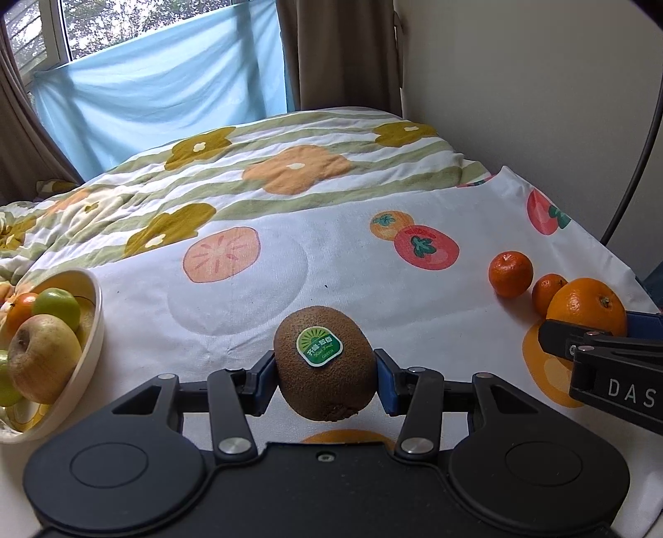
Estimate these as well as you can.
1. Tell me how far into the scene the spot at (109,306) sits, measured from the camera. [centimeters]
The camera is 25.3 centimeters from the spot at (109,306).
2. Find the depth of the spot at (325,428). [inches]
The spot at (325,428) sits about 6.8 inches away.
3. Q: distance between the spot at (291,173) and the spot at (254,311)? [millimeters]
Around 617 millimeters.
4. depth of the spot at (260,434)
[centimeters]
It's roughly 17.1 centimeters from the lens.
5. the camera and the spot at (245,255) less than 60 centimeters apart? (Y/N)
Y
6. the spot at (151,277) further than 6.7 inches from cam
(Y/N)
Y
